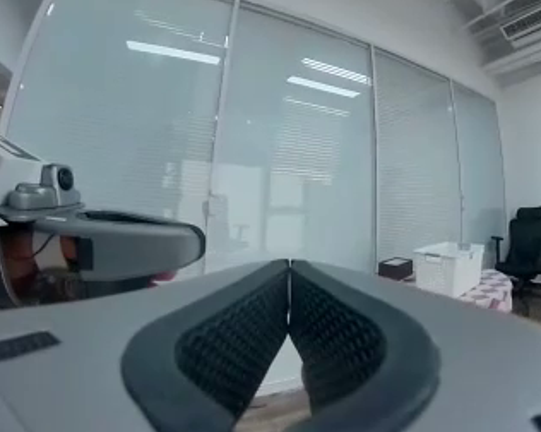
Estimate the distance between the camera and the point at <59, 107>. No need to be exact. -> 1.0 m
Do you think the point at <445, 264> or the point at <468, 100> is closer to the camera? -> the point at <445, 264>
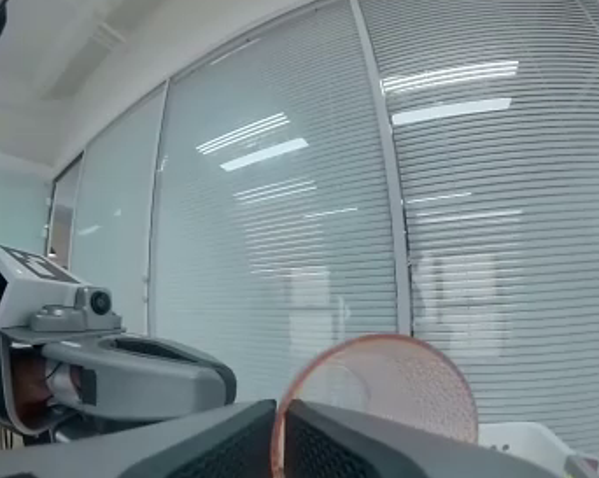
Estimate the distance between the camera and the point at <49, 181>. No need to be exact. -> 2.1 m
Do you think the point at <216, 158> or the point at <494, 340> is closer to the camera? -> the point at <494, 340>
